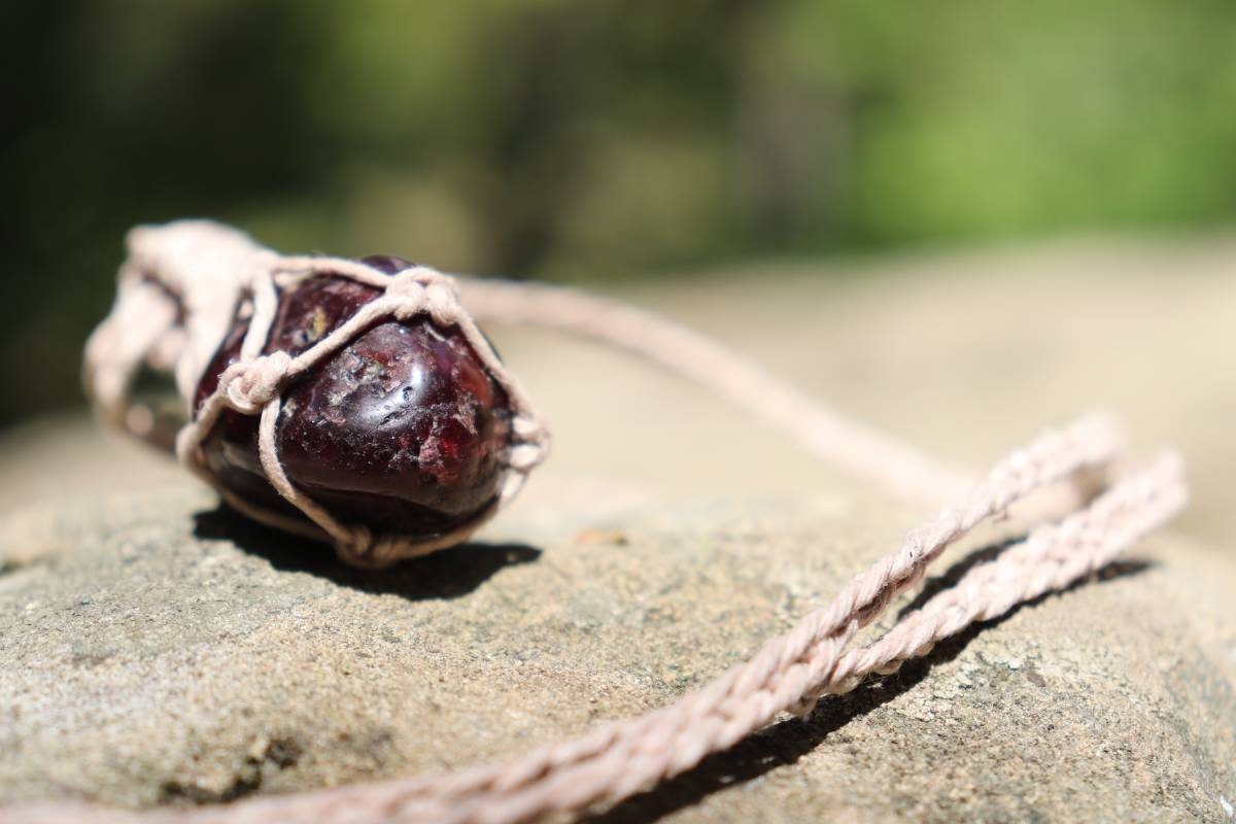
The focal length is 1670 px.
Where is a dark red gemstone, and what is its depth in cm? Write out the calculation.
Location: (370, 417)
Edge pixels: (206, 369), (503, 457)
Apparent size = √((503 − 206)² + (457 − 369)²) = 310 px
True size ≈ 2.1 cm
Distance = focal length × true size ÷ apparent size = 1670 × 2.1 ÷ 310 = 11.3 cm
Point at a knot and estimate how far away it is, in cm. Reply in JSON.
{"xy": [424, 295], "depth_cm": 11.4}
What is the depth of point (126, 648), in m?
0.107
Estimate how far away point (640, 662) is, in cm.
11.3
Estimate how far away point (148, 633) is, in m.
0.109
